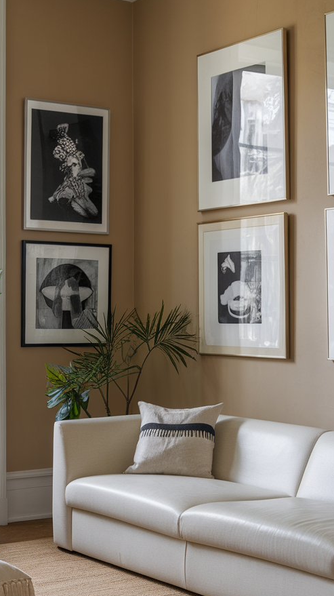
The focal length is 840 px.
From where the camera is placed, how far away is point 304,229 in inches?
179

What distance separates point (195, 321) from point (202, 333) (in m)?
0.11

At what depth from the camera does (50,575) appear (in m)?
4.06

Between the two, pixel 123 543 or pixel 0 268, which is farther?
pixel 0 268

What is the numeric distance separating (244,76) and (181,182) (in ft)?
2.77

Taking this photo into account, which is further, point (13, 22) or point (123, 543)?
point (13, 22)

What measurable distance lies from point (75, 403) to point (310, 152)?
2.04 meters

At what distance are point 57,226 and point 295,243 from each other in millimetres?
1693

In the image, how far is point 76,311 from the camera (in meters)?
5.60

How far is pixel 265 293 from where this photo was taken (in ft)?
15.6

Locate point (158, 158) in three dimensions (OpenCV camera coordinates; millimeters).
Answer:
(-56, -944, 5706)

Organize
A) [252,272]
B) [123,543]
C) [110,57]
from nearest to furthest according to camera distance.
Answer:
[123,543] → [252,272] → [110,57]

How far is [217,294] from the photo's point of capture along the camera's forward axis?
5118mm

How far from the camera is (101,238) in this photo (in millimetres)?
5763

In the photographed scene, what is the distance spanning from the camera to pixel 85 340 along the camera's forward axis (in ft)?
18.5

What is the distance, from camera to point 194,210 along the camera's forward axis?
5.37 metres

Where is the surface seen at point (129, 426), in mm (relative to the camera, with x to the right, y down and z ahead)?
(-210, 726, 4722)

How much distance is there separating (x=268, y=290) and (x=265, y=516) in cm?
162

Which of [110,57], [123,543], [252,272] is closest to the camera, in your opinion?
[123,543]

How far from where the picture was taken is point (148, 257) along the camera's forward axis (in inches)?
228

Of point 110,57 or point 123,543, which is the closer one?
point 123,543

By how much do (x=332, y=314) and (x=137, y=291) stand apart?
1.90 m

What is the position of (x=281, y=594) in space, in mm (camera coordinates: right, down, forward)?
(447, 1156, 3274)
